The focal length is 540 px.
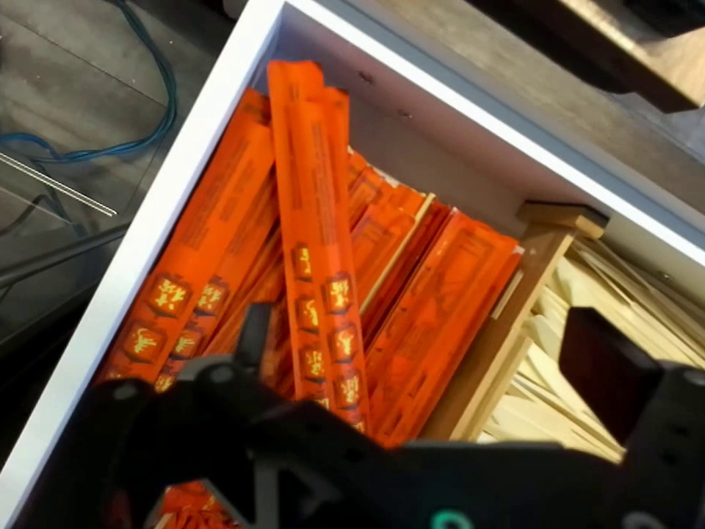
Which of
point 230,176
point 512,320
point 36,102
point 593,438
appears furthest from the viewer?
point 36,102

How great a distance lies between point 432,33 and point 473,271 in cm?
13.3

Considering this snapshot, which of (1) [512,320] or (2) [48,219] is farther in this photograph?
(2) [48,219]

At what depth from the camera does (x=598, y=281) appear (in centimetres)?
34.6

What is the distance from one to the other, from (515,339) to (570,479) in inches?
8.25

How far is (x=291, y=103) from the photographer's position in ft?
0.846

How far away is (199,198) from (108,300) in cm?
6.6

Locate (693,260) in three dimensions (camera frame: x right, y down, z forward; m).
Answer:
(0.173, -0.002, 0.288)

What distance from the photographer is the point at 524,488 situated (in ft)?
0.288

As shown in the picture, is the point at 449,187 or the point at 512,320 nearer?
the point at 512,320

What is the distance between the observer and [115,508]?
7.7 cm

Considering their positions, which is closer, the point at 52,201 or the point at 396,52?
the point at 396,52

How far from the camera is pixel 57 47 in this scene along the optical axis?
0.901m

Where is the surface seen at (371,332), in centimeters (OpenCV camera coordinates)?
(1.1, 3.9, 31.1)

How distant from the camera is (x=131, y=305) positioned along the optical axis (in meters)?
0.272

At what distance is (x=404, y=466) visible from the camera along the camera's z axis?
0.262 feet

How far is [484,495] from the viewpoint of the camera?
0.085 m

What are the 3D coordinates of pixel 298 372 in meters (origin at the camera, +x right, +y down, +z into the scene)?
(-0.029, 0.057, 0.282)

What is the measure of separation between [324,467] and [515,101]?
0.672ft

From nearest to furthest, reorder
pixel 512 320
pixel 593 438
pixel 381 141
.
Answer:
pixel 512 320 → pixel 381 141 → pixel 593 438

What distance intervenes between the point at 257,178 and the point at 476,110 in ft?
0.356

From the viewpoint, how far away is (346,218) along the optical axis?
10.94 inches
